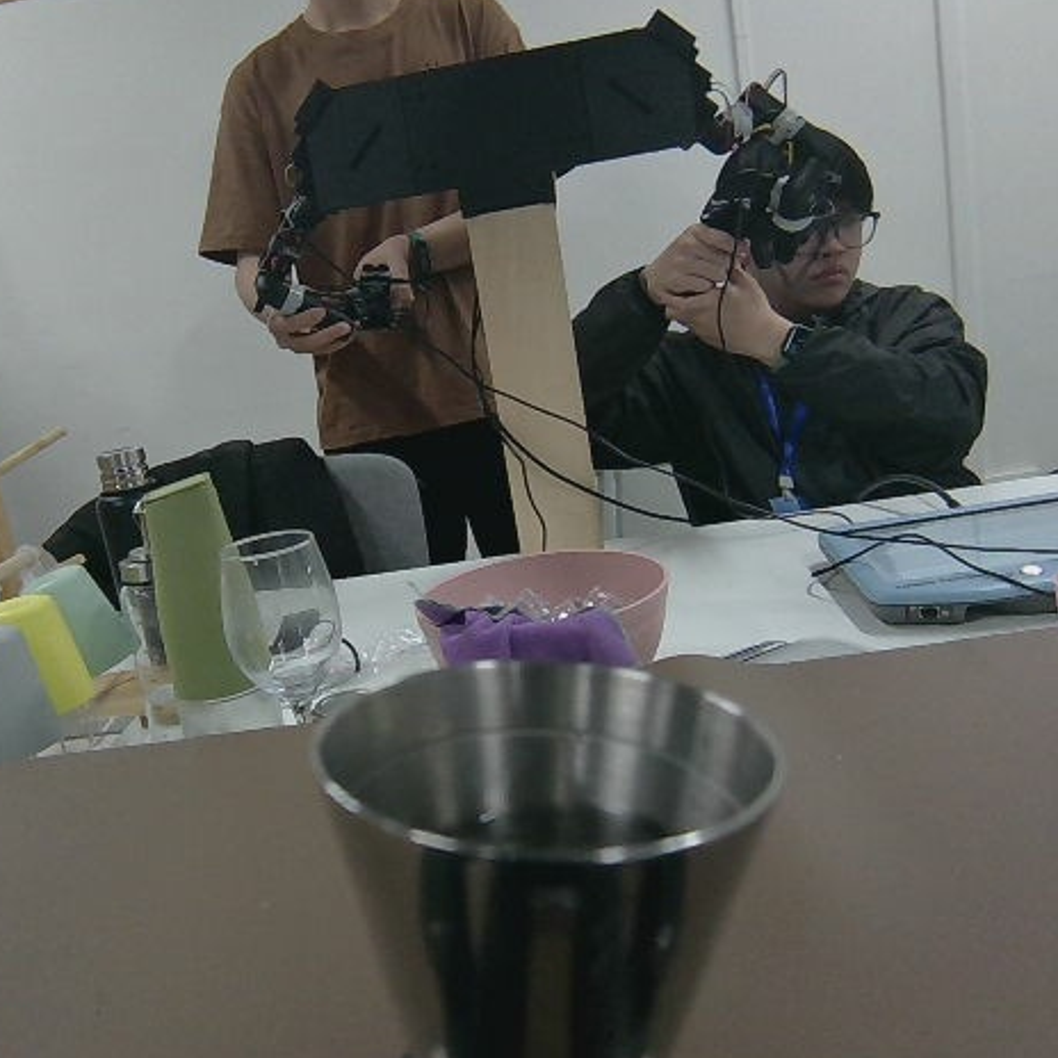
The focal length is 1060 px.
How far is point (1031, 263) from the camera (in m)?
2.372
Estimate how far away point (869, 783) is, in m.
0.451
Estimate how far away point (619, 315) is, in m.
1.227
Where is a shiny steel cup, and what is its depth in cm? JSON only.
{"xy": [543, 819], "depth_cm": 21.8}
